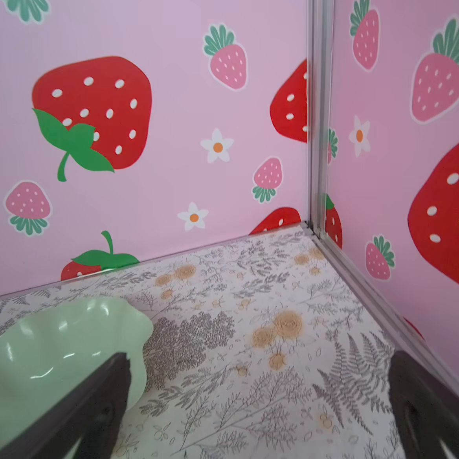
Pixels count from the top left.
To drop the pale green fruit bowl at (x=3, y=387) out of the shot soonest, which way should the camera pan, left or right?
right
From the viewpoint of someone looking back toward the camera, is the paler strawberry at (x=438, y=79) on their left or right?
left
